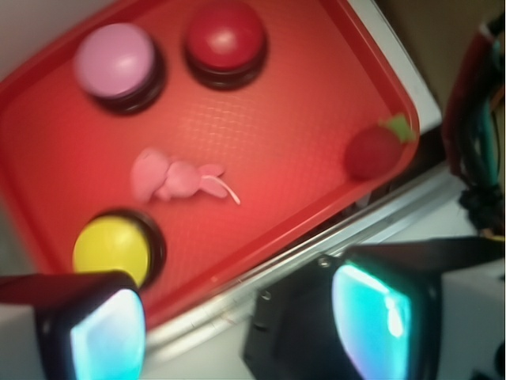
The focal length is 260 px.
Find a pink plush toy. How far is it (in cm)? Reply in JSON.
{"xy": [162, 177], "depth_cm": 23.1}
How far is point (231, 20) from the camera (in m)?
0.223
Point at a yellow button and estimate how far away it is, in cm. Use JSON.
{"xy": [111, 243], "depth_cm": 22.2}
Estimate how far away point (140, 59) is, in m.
0.230
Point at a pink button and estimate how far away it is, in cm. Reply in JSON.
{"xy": [115, 58], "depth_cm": 22.8}
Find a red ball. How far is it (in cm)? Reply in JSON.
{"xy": [373, 152], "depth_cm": 23.5}
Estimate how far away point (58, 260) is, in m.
0.258
